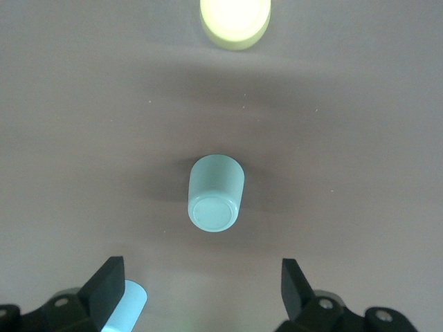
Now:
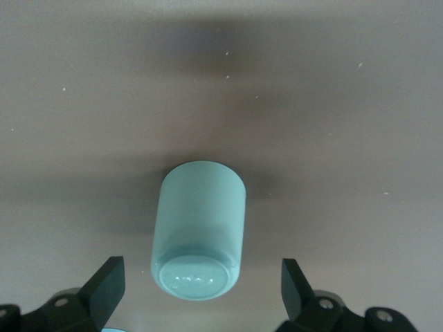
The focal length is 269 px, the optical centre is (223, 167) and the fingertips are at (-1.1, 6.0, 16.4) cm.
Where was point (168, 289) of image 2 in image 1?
[196, 220]
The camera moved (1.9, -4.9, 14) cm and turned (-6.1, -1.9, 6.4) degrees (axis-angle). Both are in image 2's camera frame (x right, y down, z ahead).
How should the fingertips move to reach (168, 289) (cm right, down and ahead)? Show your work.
In image 1: (196, 220)
Lens distortion: small
With the camera's turn undone = (196, 220) rotated by (6.1, 1.9, -6.4) degrees = (210, 193)
Disparity in y = 193 - 289 = -96 px
Pixels from centre = 193 - 167 = 26 px
Depth = (focal length * move down - pixels from centre * move ahead) / disparity = (269 * (-4.9) - 26 * 14) / (-96) = (-1318.1 - 364) / (-96) = -1682.1 / (-96) = 17.5 cm
Right of the camera = (x - centre x) * depth / focal length = (168 - 223) * 17.5 / 269 = -3.6 cm
Down from the camera = (y - centre y) * depth / focal length = (289 - 167) * 17.5 / 269 = 7.9 cm
Offset = (right, down, depth) - fingertips = (-3.6, 7.9, 17.5) - (-1.1, 6.0, 16.4) = (-2.5, 1.9, 1.1) cm
Between the fingers? no
